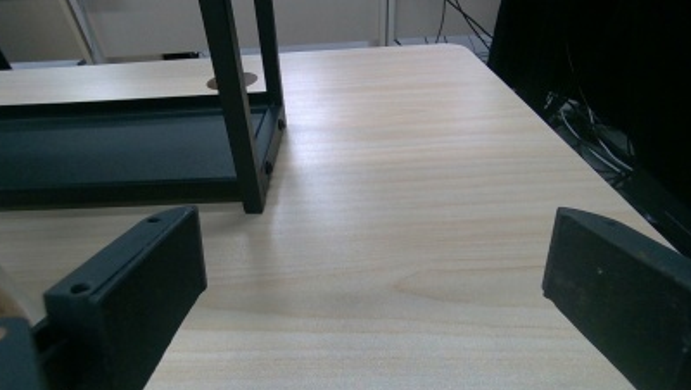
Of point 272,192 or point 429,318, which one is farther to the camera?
point 272,192

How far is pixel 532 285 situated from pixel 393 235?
0.051 metres

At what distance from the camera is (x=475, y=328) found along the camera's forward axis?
0.368 feet

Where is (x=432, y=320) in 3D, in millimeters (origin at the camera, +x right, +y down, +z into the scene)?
(27, 38, 115)

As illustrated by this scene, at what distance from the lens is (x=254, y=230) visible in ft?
0.496

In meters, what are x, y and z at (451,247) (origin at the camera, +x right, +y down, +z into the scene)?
(0.039, 0.020, 0.140)

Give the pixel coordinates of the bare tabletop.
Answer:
[406, 201]

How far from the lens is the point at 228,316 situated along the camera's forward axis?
0.387 ft

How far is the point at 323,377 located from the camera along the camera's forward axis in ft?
0.332

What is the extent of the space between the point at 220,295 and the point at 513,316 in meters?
0.094

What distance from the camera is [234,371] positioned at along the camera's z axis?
0.103 m

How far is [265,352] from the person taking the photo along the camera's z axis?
0.108 m

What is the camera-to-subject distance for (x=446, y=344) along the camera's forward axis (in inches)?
4.26

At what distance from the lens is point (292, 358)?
0.348ft

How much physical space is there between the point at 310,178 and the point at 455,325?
9.5 cm

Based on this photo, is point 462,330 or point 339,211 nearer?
point 462,330

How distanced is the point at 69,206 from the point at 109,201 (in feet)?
0.072
